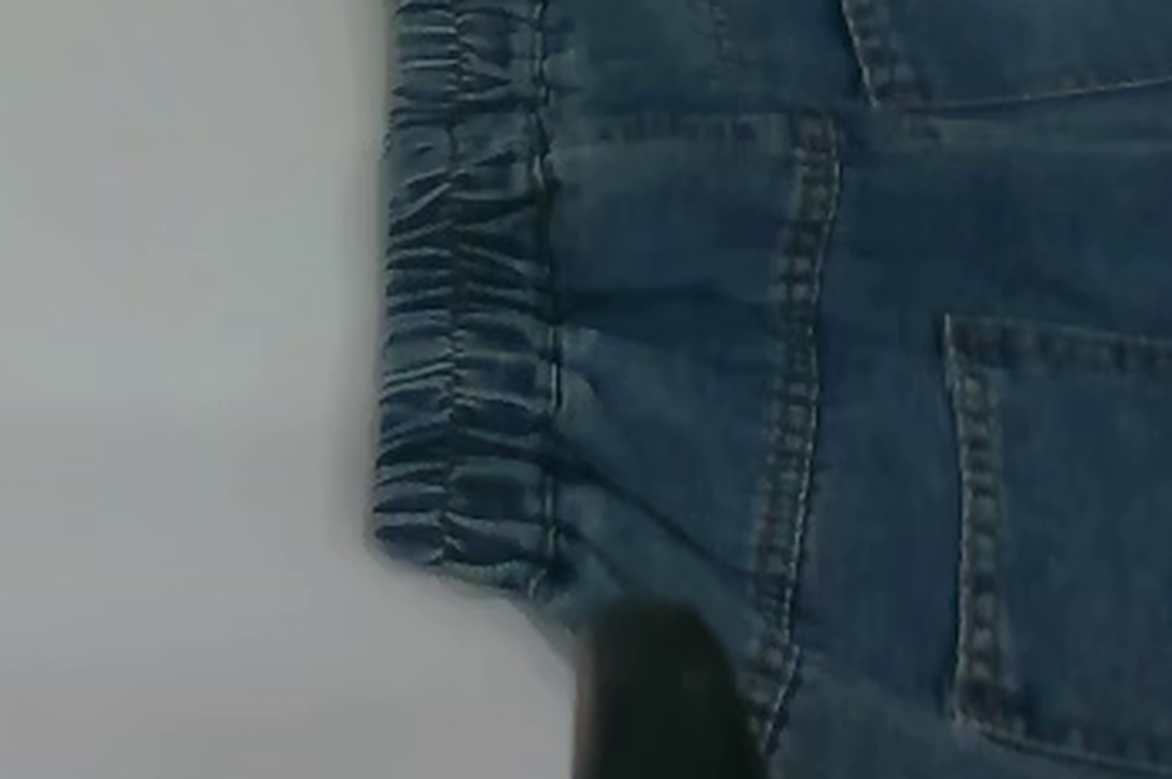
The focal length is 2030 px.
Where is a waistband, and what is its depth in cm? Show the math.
Position in the image: (464, 191)
Edges: (386, 193), (546, 196)
Apparent size = √((546 - 386)² + (196 - 193)²) = 160 px
Actual size ≈ 4.1 cm
Distance from the camera = focal length × actual size / apparent size = 2030 × 4.1 / 160 = 52.0 cm
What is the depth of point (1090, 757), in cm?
45.5
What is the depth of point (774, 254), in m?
0.515
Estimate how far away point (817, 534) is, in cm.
48.3
